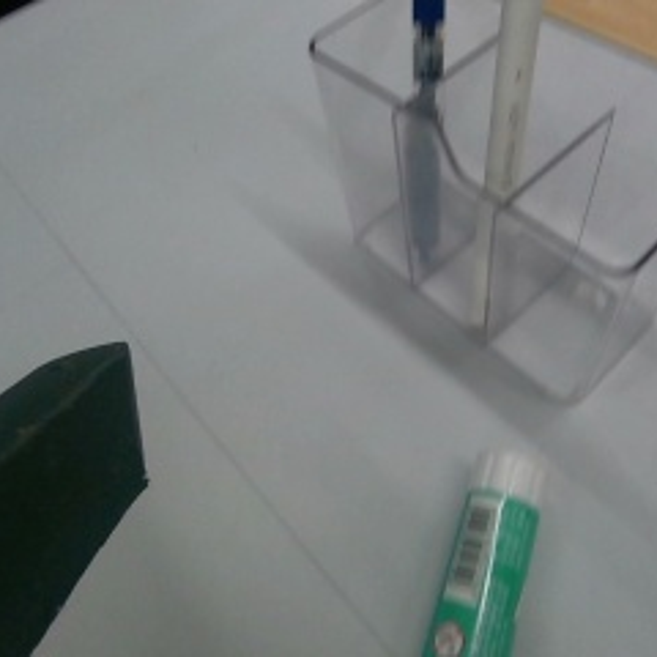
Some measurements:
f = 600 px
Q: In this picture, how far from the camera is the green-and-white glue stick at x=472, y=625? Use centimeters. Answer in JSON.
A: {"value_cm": 17.0}
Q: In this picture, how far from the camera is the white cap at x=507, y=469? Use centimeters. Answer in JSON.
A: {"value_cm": 19.7}
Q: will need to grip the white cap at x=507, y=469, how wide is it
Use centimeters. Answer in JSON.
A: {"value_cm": 1.5}
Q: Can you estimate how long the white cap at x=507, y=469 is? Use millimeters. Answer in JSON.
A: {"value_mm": 21}
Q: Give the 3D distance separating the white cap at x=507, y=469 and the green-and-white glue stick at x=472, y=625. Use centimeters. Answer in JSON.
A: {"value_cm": 5.0}
